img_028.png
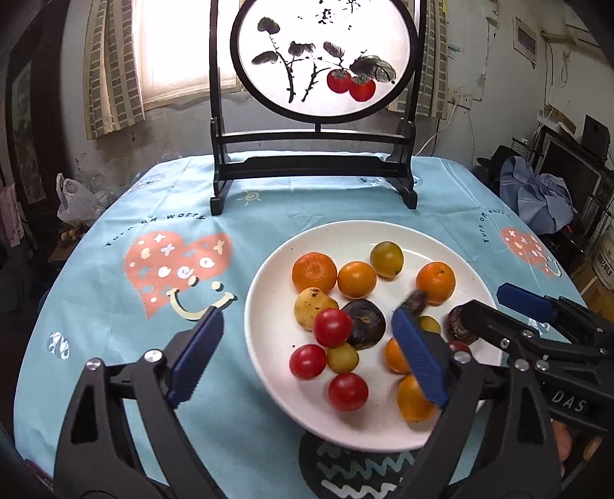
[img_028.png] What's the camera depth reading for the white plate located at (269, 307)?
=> about 21.2 cm
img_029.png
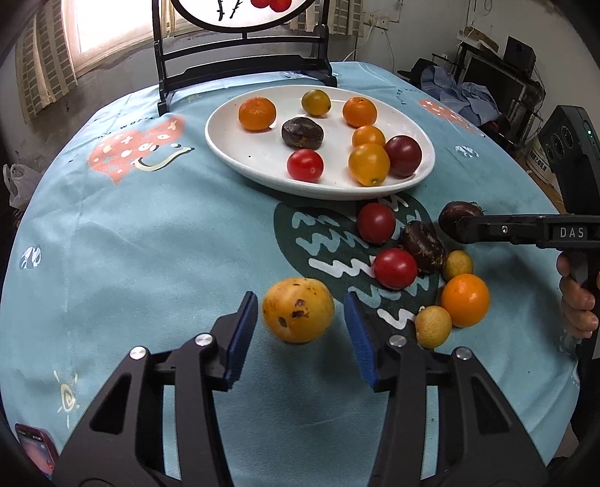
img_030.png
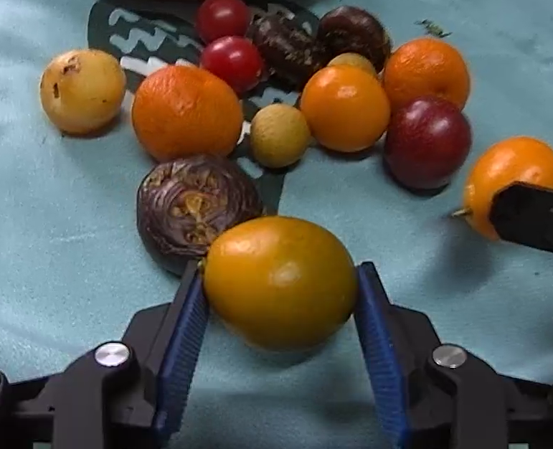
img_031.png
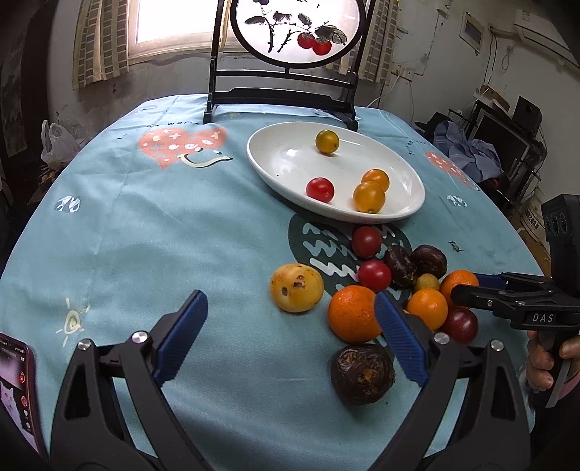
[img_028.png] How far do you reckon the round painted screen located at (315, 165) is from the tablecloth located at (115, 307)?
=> about 38.3 cm
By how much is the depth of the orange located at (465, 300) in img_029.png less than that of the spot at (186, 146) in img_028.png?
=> 79.8 cm
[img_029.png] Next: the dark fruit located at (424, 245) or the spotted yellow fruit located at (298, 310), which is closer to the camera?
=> the spotted yellow fruit
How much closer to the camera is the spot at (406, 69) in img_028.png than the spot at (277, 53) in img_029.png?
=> 53.9 cm
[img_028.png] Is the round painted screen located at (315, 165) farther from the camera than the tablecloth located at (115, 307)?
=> yes
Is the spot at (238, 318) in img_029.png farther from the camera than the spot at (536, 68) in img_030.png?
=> no
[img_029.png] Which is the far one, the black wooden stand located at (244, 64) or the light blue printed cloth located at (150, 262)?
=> the black wooden stand
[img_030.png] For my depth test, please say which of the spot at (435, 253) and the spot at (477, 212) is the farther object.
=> the spot at (435, 253)
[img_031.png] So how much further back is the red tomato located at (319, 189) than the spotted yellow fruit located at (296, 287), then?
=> about 8.5 cm
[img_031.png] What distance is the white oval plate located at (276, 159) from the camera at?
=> about 30.6 cm
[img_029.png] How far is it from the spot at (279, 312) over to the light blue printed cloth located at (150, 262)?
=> about 10.9 cm
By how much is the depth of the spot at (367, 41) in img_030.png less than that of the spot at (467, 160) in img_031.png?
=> 61.8 cm
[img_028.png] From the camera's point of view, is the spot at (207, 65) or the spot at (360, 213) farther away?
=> the spot at (207, 65)
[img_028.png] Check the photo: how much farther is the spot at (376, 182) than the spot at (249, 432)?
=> about 33.0 cm
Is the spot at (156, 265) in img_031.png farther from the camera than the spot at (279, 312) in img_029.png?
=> yes
